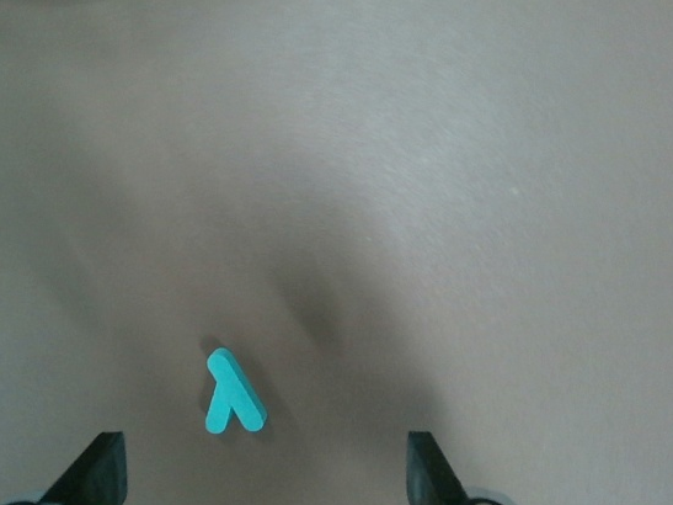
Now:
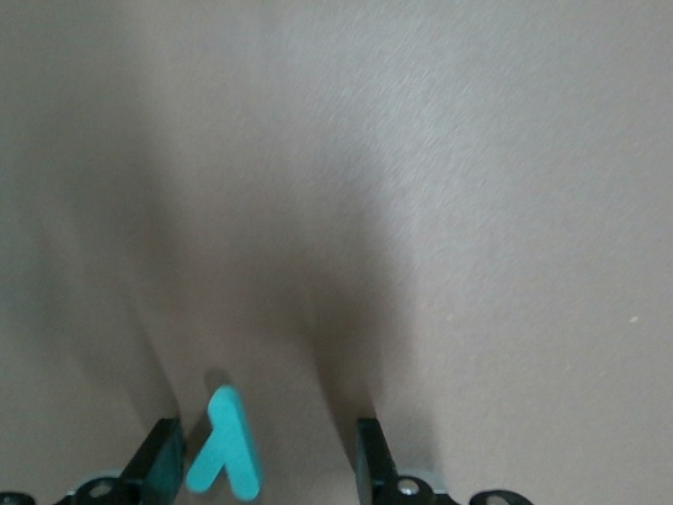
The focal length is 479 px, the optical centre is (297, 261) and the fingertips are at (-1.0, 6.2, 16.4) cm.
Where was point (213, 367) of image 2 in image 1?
[203, 331]
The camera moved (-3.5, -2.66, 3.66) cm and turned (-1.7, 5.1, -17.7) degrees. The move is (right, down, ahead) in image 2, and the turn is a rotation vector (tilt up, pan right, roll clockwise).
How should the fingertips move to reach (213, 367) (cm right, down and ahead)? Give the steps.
Same point in image 1: (203, 331)
Lens distortion: small
Corrected for the turn = (203, 331) rotated by (1.7, -5.1, 17.7) degrees = (144, 279)
Shift in y = 279 - 367 = -88 px
Pixels from centre = 279 - 261 = 18 px
Depth = (focal length · move down - pixels from centre · move ahead) / shift = (479 · (-2.66) - 18 · 3.66) / (-88) = (-1274.14 - 65.88) / (-88) = -1340.02 / (-88) = 15.2 cm
Right of the camera = (x - centre x) · depth / focal length = (213 - 297) · 15.2 / 479 = -2.7 cm
Down from the camera = (y - centre y) · depth / focal length = (367 - 261) · 15.2 / 479 = 3.4 cm
From the fingertips = (right, down, depth) - fingertips = (-2.7, 3.4, 15.2) - (-1.0, 6.2, 16.4) = (-1.7, -2.8, -1.2) cm
Between the fingers? no
